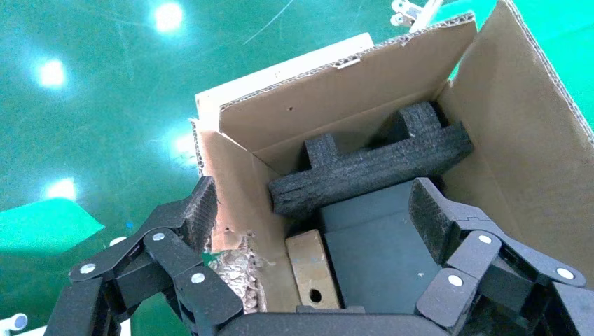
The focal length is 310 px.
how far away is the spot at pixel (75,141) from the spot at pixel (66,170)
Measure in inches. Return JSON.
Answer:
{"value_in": 2.0}
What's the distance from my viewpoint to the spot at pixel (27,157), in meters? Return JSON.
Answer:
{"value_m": 0.507}
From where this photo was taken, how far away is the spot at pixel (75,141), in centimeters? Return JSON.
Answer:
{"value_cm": 49.6}
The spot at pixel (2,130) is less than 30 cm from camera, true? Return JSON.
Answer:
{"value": false}
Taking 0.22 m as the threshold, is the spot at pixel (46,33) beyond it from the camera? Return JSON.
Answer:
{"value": true}
